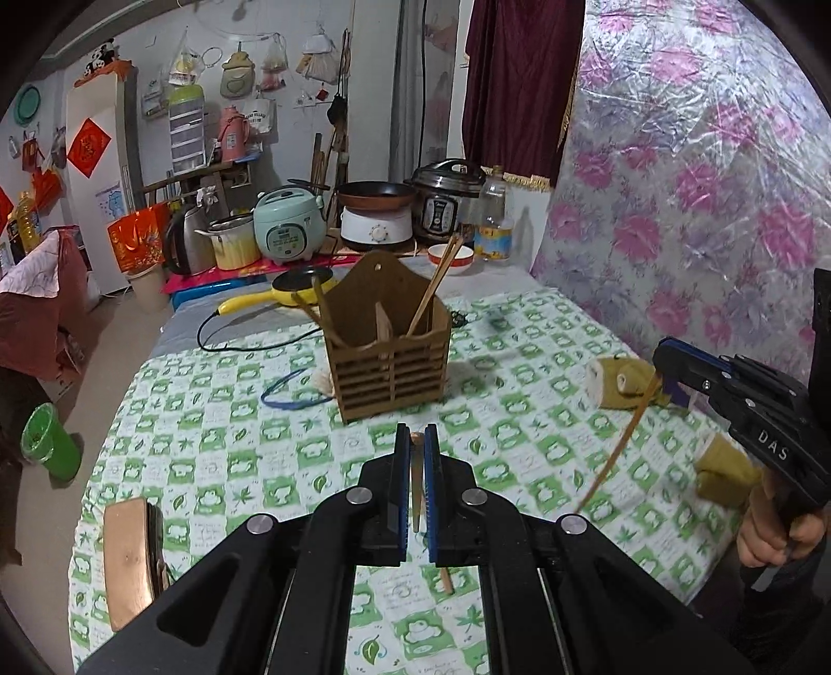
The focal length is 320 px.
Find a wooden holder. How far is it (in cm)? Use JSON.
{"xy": [390, 353], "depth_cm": 35.6}
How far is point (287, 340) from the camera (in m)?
0.544
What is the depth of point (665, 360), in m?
0.143
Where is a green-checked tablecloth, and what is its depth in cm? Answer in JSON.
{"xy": [218, 446], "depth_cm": 34.1}
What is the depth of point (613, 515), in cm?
27.3
